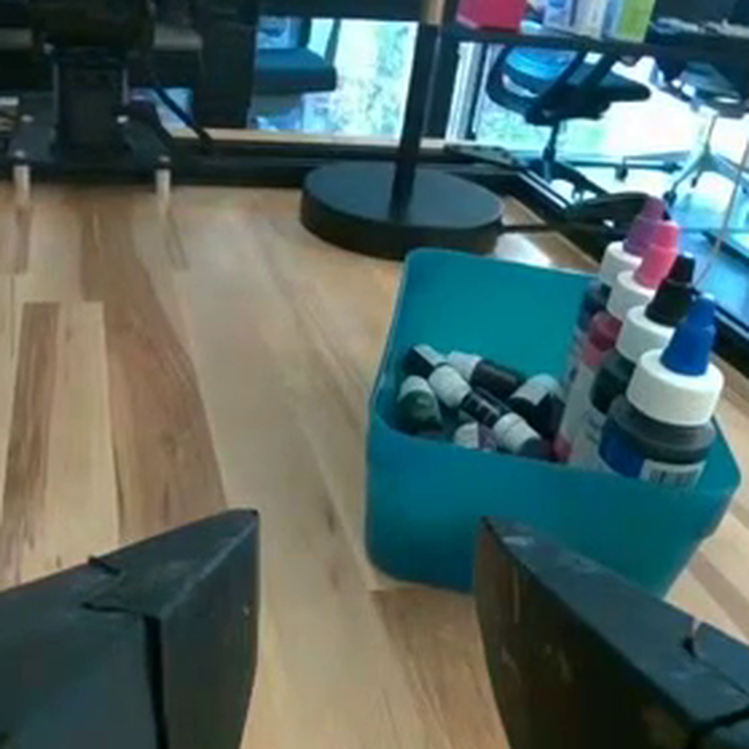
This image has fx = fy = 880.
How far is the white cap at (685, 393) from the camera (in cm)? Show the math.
Physical size ≈ 2.7 cm
Edges: (633, 381), (719, 401)
Size in pixels = sqrt((719 - 633)^2 + (401 - 381)^2) = 88 px
Depth = focal length * physical size / size in pixels = 880 * 2.7 / 88 = 27.0 cm
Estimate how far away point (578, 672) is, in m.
0.076
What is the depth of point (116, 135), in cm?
68.4
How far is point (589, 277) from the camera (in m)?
0.434
